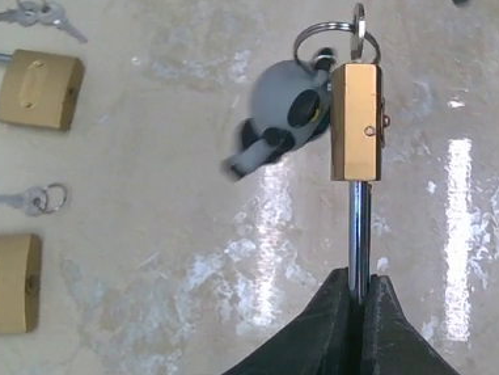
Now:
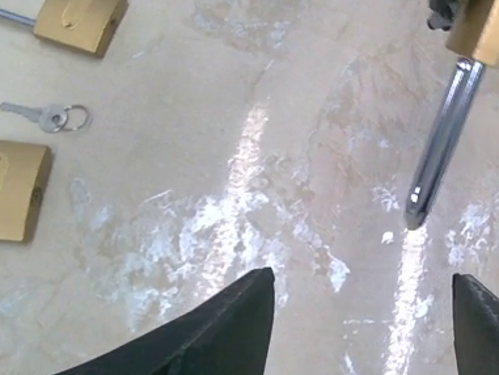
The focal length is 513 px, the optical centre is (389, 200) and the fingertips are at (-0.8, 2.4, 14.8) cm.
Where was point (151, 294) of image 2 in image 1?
[157, 360]
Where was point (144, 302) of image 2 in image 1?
[152, 368]
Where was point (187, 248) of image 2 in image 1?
[184, 309]
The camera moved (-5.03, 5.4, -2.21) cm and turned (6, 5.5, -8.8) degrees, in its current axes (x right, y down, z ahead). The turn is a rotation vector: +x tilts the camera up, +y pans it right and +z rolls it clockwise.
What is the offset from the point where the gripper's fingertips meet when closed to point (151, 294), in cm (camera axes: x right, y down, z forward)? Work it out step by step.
In image 1: (157, 360)
Lens distortion: small
Corrected for the turn = (157, 360) rotated by (-6, -5.5, 8.8) degrees = (56, 386)
Disparity in x = 56 − 151 = -95 px
Pixels from centre = 56 − 389 = -333 px
Depth = (focal length × move right − pixels from centre × move ahead) / disparity = (513 × (-5.03) − (-333) × (-2.21)) / (-95) = (-2580.39 − 735.93) / (-95) = -3316.32 / (-95) = 34.9 cm
Right of the camera ≈ -16.4 cm
Down from the camera ≈ 6.4 cm
Offset = (right, down, depth) − fingertips = (-16.4, 6.4, 34.9) − (-0.8, 2.4, 14.8) = (-15.6, 4.0, 20.1) cm
Between the fingers? no
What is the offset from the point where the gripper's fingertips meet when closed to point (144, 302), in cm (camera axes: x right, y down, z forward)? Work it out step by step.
In image 1: (152, 368)
Lens distortion: small
Corrected for the turn = (152, 368) rotated by (-6, -5.5, 8.8) degrees = (49, 394)
Disparity in x = 49 − 144 = -95 px
Pixels from centre = 49 − 389 = -340 px
Depth = (focal length × move right − pixels from centre × move ahead) / disparity = (513 × (-5.03) − (-340) × (-2.21)) / (-95) = (-2580.39 − 751.4) / (-95) = -3331.79 / (-95) = 35.1 cm
Right of the camera = (x − centre x) × depth / focal length = (144 − 389) × 35.1 / 513 = -16.8 cm
Down from the camera = (y − centre y) × depth / focal length = (302 − 200) × 35.1 / 513 = 7.0 cm
Offset = (right, down, depth) − fingertips = (-16.8, 7.0, 35.1) − (-0.8, 2.4, 14.8) = (-16.0, 4.6, 20.3) cm
Between the fingers? no
